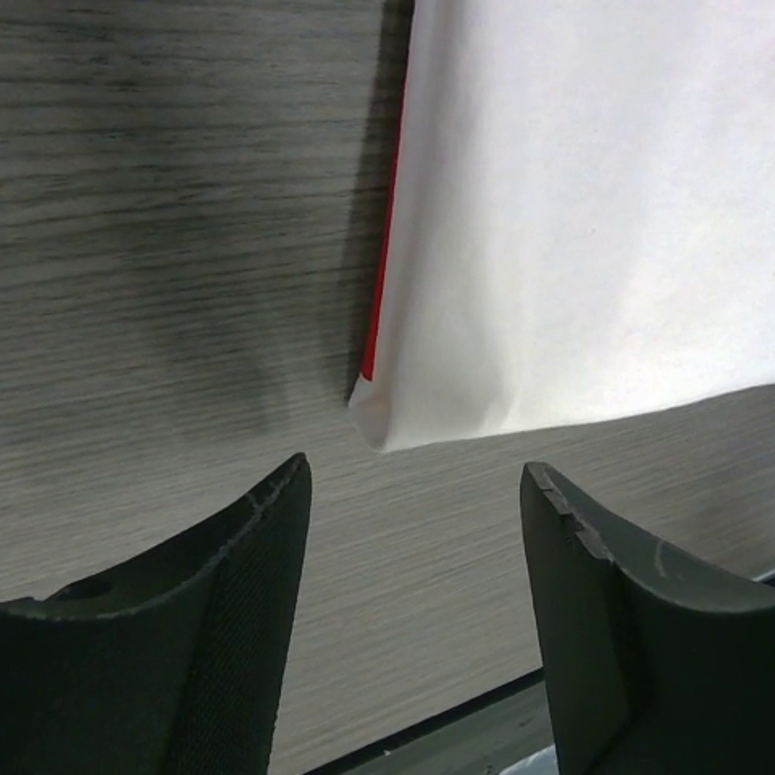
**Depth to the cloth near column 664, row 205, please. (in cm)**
15.4 centimeters from the camera.

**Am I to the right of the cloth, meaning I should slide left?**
No.

